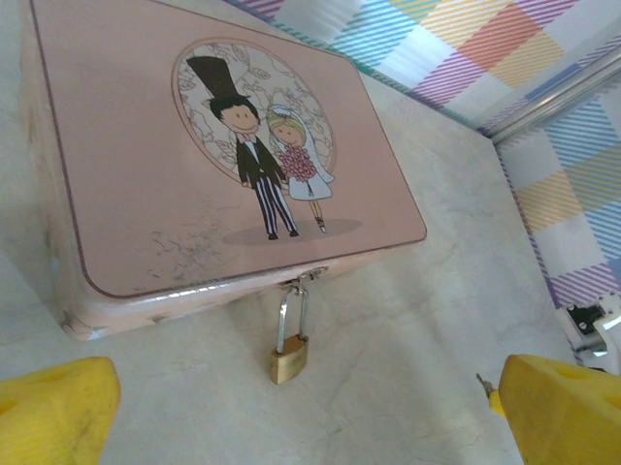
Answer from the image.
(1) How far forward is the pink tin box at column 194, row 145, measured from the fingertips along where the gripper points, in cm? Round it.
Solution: approximately 13 cm
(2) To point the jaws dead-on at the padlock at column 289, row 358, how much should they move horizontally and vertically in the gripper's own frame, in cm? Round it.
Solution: left by 1 cm, then down by 12 cm
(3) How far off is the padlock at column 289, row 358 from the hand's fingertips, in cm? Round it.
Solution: approximately 17 cm
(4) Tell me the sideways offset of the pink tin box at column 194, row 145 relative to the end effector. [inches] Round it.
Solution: left by 2 in
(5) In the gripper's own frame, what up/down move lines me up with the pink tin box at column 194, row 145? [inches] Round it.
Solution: up by 1 in
